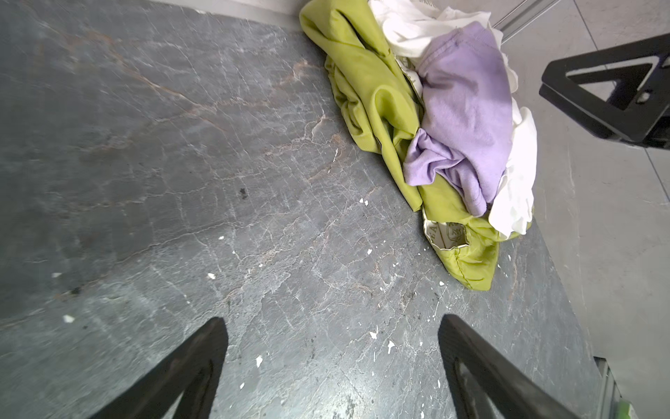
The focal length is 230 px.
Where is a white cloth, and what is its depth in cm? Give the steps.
Location: (510, 214)
Endpoints: (506, 237), (531, 113)
Apparent size = √((531 − 506)² + (237 − 113)²) = 126 px
Physical size ≈ 18.2 cm
Distance = focal length × physical size / apparent size = 230 × 18.2 / 126 = 33.2 cm
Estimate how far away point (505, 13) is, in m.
0.509
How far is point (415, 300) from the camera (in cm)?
27.4
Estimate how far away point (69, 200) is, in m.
0.145
